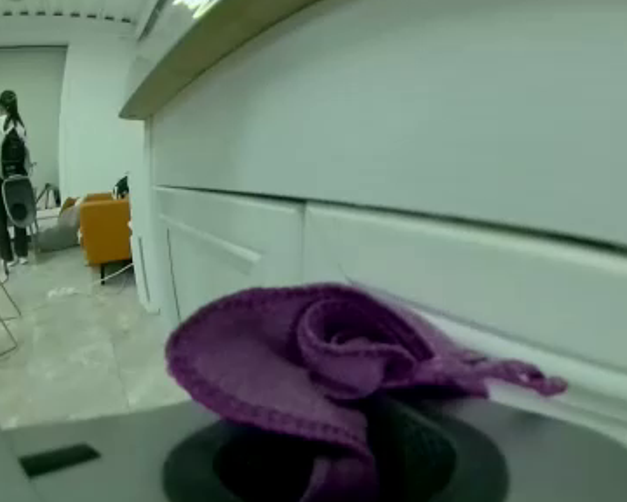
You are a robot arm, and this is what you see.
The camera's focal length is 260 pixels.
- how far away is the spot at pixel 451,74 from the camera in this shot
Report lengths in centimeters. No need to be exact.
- 6 centimeters
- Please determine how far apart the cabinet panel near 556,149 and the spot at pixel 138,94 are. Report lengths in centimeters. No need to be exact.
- 31 centimeters
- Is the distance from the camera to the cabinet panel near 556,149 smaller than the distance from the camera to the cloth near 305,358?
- yes
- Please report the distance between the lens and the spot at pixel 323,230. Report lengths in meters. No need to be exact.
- 0.11 meters
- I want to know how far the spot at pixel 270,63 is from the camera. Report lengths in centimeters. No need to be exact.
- 12 centimeters
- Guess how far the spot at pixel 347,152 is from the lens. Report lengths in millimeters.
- 97 millimeters
